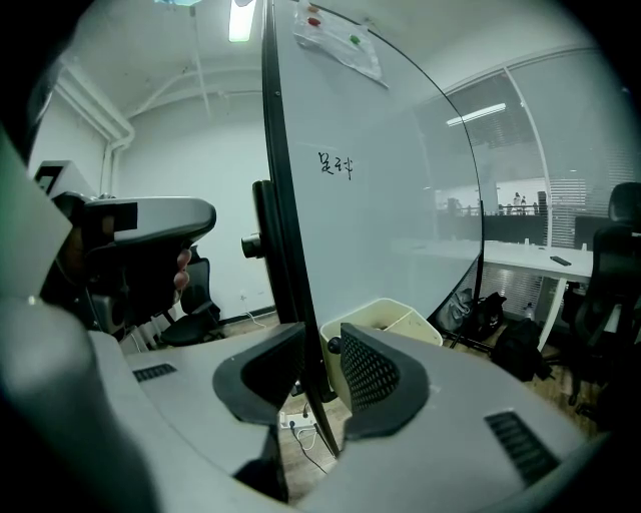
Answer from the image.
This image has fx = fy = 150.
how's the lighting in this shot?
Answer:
it's a brightly lit indoor scene, with dark corners around the edge of the wide-angle view.
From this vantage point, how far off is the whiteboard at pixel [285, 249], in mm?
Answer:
137 millimetres
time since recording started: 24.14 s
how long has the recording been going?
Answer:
it's been going for 24.14 s.
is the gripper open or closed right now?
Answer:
slightly open
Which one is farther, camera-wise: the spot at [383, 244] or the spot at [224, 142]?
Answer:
the spot at [224, 142]
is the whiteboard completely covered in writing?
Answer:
no, it's mostly blank with just a little black writing on it.
